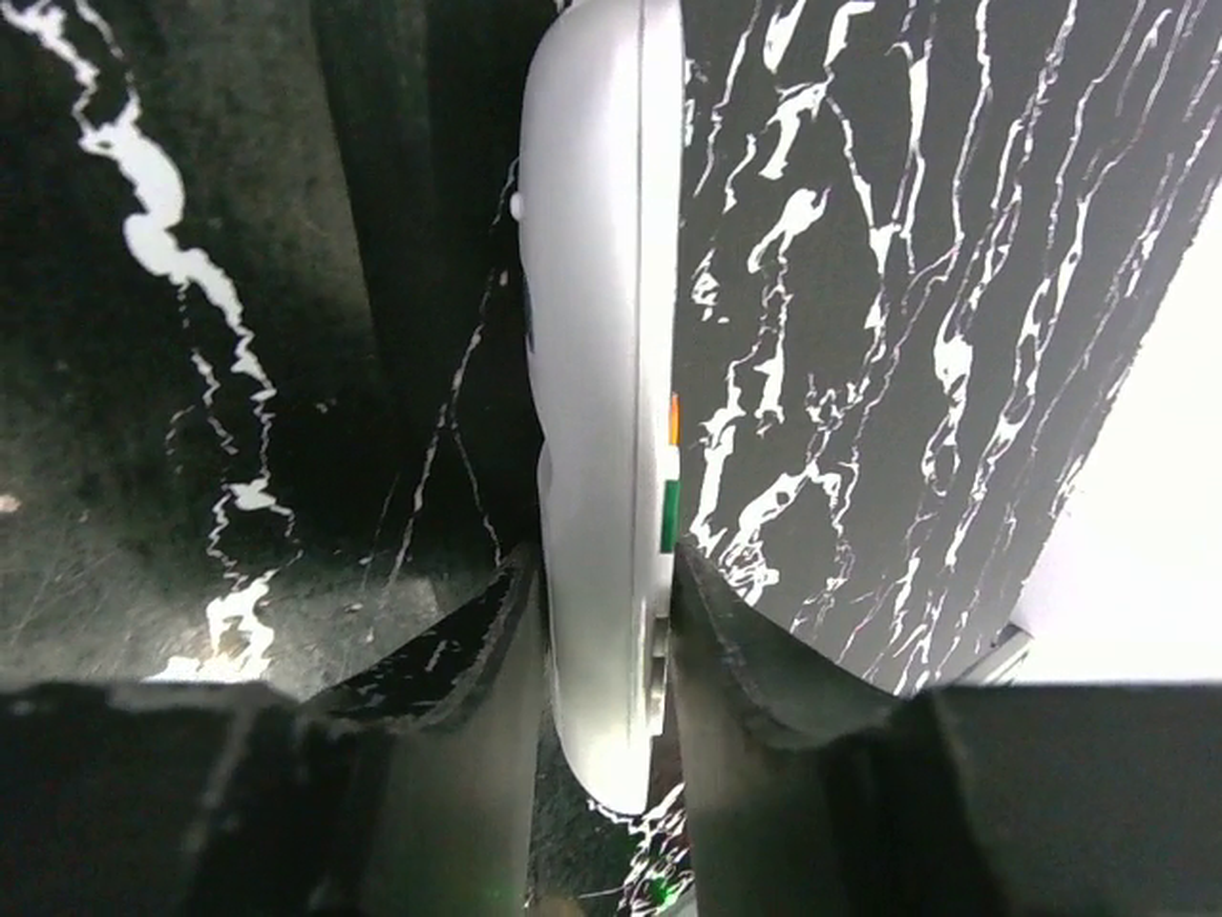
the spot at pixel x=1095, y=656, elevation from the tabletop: 3.8 centimetres
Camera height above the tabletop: 10.0 centimetres
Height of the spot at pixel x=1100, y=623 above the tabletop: 3.1 centimetres
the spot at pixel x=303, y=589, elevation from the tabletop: 0.0 centimetres
